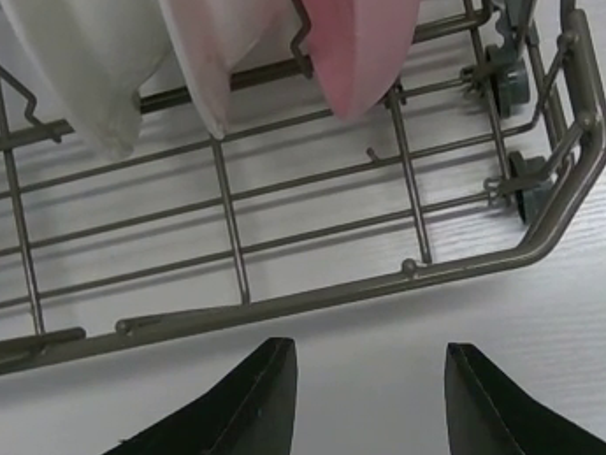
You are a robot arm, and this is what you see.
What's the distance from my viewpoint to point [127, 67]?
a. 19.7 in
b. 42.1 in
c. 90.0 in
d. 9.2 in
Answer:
d.
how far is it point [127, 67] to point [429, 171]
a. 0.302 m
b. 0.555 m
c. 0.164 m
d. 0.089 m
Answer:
c.
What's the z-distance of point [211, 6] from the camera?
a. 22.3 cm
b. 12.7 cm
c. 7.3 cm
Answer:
a.
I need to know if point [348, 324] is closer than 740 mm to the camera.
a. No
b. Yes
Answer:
b.
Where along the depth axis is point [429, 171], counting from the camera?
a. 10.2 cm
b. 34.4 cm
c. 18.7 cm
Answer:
b.
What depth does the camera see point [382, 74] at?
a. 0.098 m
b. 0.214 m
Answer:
b.
